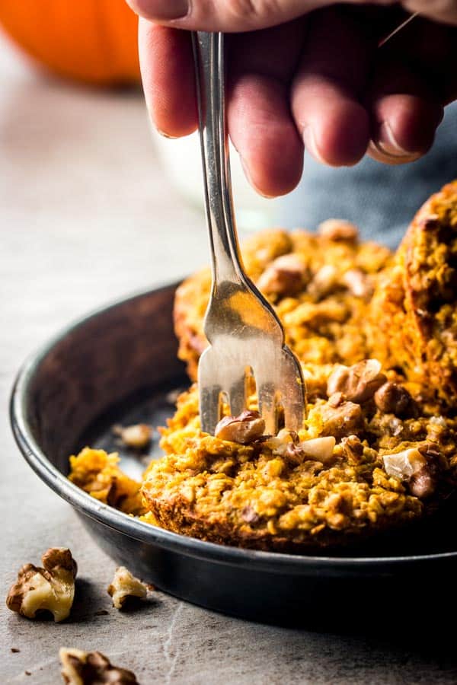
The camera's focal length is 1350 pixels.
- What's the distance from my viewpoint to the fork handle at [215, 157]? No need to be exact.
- 29 cm
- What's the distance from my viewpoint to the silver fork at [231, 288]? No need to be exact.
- 30 cm
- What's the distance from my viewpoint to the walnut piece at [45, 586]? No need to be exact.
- 30 cm
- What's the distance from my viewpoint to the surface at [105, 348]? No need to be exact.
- 38 cm
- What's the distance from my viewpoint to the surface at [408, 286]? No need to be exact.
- 31 cm
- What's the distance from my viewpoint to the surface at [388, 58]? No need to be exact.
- 31 cm
